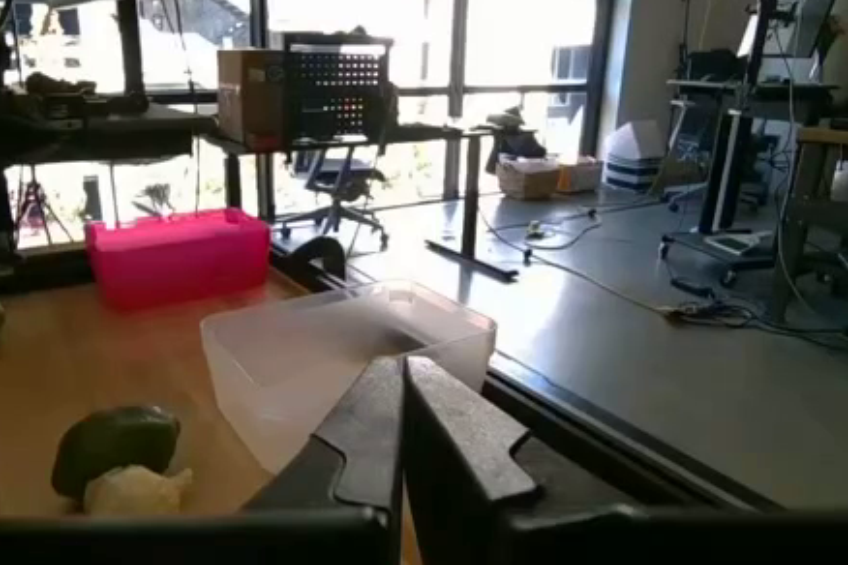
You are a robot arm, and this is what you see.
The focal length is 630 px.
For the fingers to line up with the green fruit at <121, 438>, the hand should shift 14.0 cm to the left.
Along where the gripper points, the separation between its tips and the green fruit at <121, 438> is 20.5 cm.
